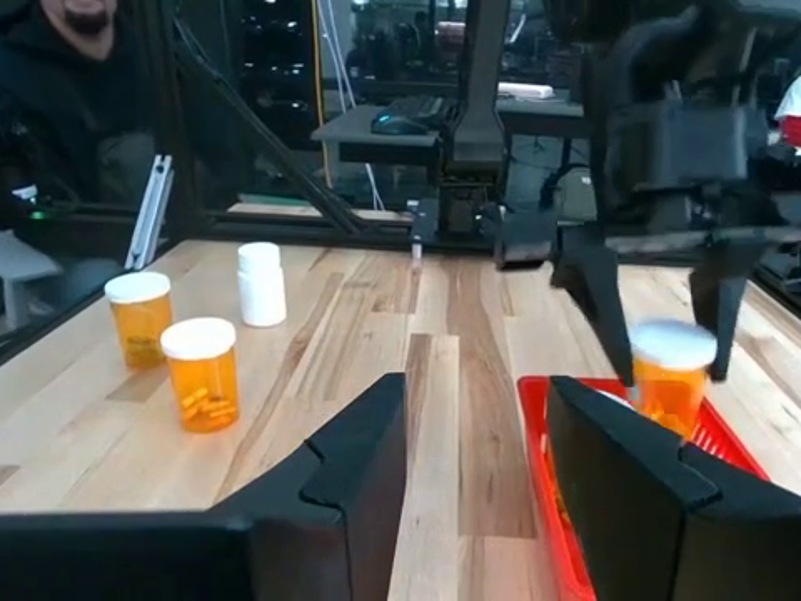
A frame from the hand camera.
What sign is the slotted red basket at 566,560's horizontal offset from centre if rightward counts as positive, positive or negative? positive
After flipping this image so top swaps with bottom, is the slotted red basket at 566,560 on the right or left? right
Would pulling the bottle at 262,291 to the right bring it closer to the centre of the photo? yes
